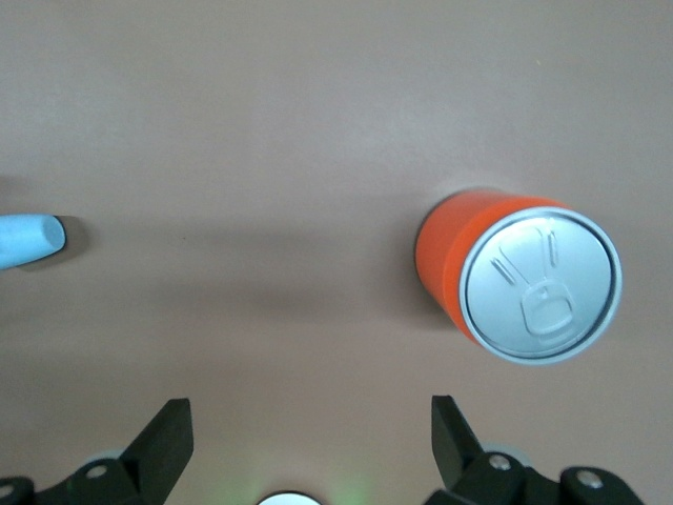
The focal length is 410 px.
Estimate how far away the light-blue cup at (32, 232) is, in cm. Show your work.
Actual size ≈ 6.5 cm
Edges: (32, 215), (32, 261)
Size in the image = 261 - 215 = 46 px
Depth = focal length · actual size / size in the image = 410 · 6.5 / 46 = 57.9 cm
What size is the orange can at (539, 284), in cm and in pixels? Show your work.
Actual size ≈ 24.7 cm
Edges: (428, 215), (606, 326)
Size in the image = √((606 - 428)² + (326 - 215)²) = 210 px
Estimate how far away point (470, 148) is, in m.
0.581
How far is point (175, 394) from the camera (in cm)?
66.5
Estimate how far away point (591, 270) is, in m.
0.407
